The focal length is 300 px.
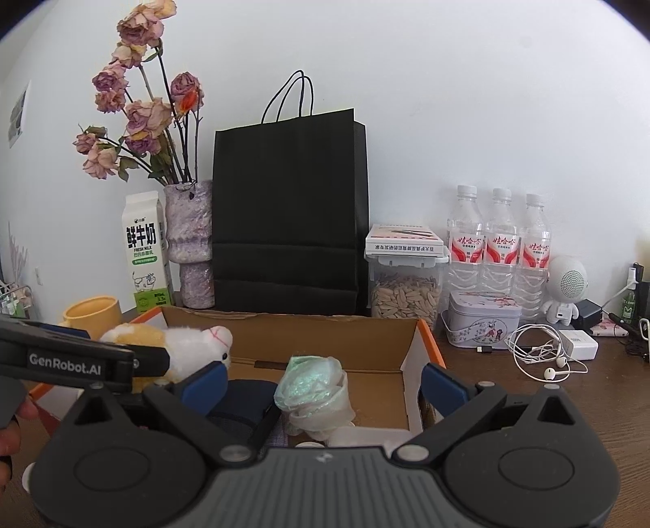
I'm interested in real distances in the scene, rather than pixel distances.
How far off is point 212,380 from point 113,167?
54.8cm

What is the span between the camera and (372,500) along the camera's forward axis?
43 millimetres

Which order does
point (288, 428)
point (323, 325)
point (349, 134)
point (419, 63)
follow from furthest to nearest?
point (419, 63), point (349, 134), point (323, 325), point (288, 428)

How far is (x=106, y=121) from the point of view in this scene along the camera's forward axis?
0.629m

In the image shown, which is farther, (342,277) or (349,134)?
(342,277)

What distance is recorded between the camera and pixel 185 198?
476mm

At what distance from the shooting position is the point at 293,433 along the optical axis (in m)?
0.234

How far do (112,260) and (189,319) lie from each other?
646 mm

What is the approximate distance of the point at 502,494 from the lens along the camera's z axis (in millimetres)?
38

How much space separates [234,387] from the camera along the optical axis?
0.855ft

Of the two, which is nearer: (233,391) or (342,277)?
(233,391)

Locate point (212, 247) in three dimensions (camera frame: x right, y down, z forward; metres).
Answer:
(-0.199, -0.080, 0.504)

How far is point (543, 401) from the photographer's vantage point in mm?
66

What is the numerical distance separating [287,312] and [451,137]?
1.343 feet

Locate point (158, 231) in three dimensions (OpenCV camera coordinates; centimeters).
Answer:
(-30.8, -11.4, 49.0)

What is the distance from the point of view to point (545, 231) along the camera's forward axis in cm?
39.1

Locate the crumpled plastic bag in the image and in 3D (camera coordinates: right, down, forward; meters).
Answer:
(313,390), at (-0.009, 0.073, 0.220)

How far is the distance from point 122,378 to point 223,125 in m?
0.577
